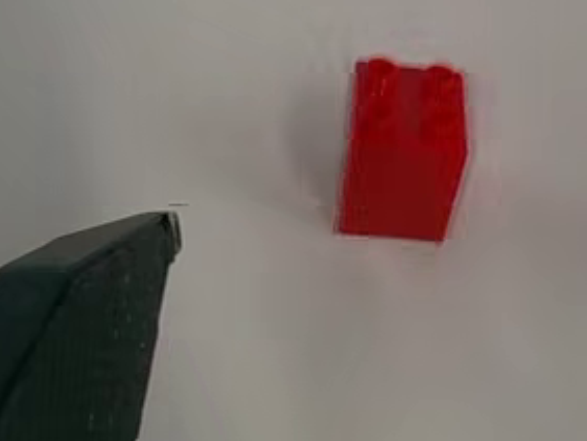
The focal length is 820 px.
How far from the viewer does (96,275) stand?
0.08 metres

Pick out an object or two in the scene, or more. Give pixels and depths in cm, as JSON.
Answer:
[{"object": "red cube", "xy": [406, 150], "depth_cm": 19.6}]

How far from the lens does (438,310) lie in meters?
0.20

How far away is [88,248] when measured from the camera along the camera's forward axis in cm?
8.7

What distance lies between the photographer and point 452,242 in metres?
0.22

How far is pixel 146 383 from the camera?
0.10m

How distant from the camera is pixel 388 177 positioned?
0.20m

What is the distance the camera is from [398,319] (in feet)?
0.66

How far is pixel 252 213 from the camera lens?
0.22 metres

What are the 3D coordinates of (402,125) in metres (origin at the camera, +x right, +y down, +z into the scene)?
(0.027, -0.023, 0.201)

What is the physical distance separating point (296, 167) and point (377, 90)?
0.04 meters

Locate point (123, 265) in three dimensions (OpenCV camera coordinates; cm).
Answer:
(-1.7, 0.5, 9.0)
